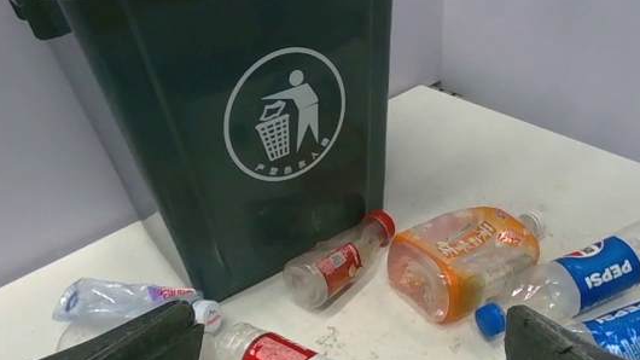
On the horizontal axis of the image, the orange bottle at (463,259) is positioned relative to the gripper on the right.
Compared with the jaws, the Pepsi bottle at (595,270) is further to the right in the image.
